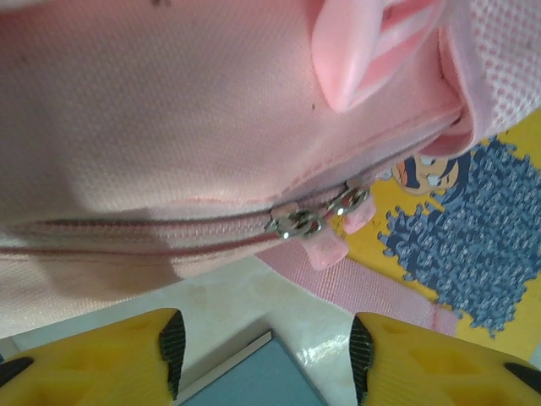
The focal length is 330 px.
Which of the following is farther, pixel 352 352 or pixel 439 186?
pixel 439 186

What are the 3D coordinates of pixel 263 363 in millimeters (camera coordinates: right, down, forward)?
(-1, 77, 162)

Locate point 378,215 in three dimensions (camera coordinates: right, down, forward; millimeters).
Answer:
(55, 5, 162)

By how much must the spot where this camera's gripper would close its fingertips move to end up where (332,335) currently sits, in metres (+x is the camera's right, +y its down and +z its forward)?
(0.035, 0.035, 0.084)

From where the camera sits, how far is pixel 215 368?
17.0 cm

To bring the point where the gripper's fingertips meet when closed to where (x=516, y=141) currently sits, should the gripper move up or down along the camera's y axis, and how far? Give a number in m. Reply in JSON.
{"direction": "up", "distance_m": 0.068}

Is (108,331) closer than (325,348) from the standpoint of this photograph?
Yes

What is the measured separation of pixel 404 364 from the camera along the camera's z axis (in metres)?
0.064

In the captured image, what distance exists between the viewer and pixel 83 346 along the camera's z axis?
71mm

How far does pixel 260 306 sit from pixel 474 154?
0.442 ft

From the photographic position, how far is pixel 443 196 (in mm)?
166

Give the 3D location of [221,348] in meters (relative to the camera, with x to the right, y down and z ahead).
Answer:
(-0.023, 0.074, 0.172)

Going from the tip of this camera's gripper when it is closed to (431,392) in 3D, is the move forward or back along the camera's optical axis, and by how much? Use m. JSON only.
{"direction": "back", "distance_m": 0.038}

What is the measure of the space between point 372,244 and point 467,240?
51 mm

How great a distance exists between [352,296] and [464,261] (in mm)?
60

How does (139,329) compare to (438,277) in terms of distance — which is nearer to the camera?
(139,329)

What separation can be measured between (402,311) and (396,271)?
21 mm

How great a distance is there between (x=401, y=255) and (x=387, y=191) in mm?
33

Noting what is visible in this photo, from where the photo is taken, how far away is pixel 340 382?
0.178 meters

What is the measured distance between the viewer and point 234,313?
0.173 meters

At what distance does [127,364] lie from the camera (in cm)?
6.3

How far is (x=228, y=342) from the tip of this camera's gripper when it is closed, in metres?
0.089

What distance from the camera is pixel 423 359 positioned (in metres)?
0.072

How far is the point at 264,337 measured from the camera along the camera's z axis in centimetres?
16.9

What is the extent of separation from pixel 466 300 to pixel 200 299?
13.6 centimetres
